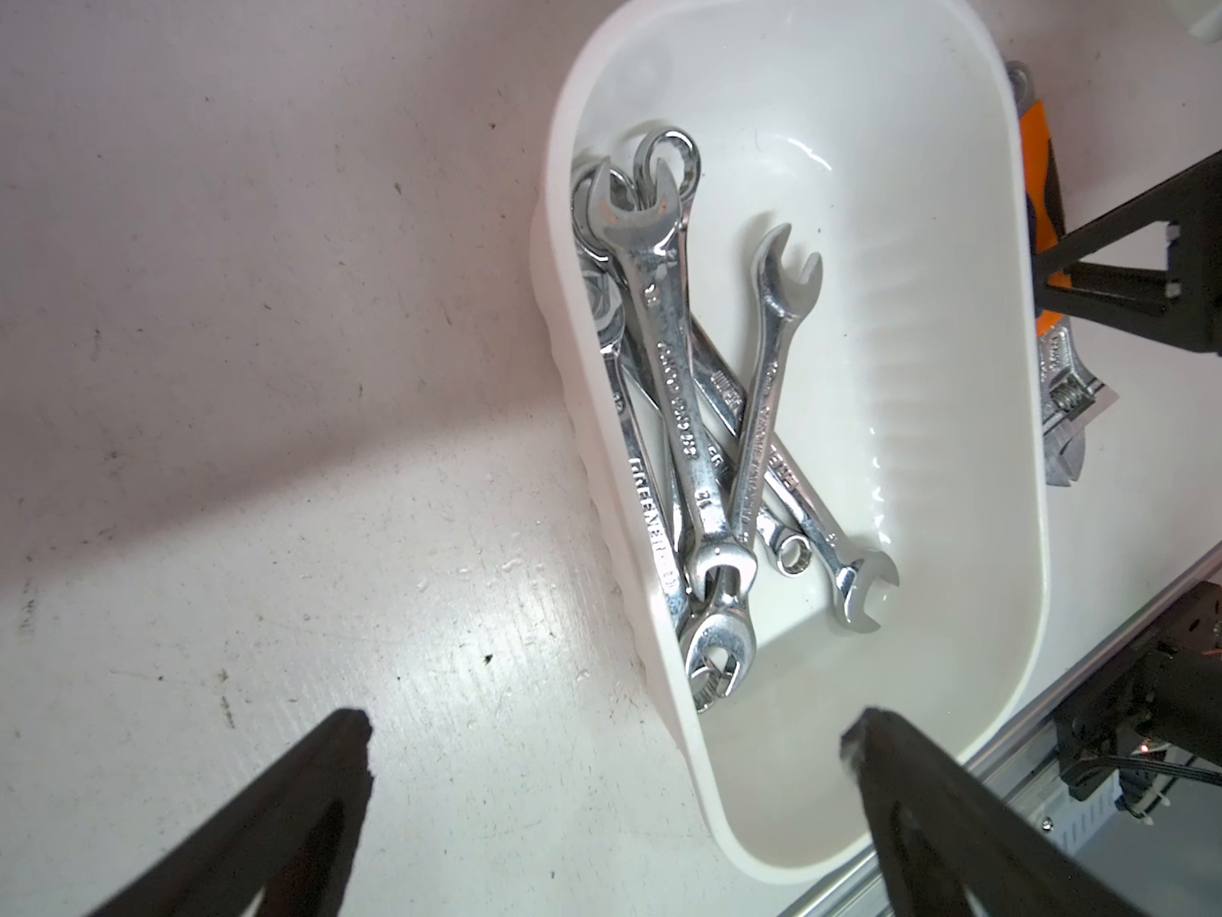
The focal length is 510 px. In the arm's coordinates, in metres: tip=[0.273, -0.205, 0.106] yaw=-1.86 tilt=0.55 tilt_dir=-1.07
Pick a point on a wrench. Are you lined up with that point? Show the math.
Wrench: pixel (638, 234)
Going straight down, the gripper lands at: (505, 580)
Error right in the picture ≈ 0.043 m
Error up in the picture ≈ 0.112 m
Picture right, in the arm's axes = (cos(yaw), sin(yaw)) = (cos(-1.86), sin(-1.86)) = (-0.285, -0.958)
Picture up, in the arm's axes = (-sin(yaw), cos(yaw)) = (0.958, -0.285)
Move = error right × picture right + error up × picture up = 0.043 × (-0.285, -0.958) + 0.112 × (0.958, -0.285) = (0.095, -0.073) m
New position = tip + move = (0.273, -0.205) + (0.095, -0.073) = (0.368, -0.278) m
Length of the move = √(0.095² + (-0.073)²) = 0.120 m
Lined up (within 0.02 m)? 0.120 ≥ 0.02, so no
